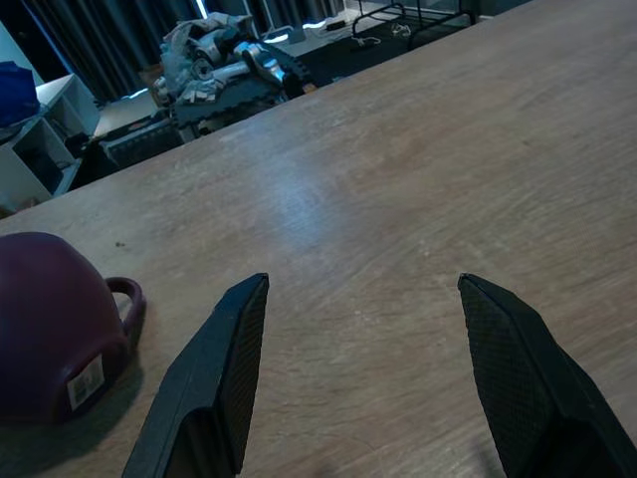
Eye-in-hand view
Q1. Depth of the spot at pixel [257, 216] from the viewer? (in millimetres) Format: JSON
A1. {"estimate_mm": 287}

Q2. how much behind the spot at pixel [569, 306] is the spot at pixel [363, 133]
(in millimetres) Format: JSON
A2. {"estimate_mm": 181}

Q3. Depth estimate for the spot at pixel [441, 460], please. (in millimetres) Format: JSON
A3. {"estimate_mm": 135}

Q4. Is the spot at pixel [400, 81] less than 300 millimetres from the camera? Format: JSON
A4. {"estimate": false}

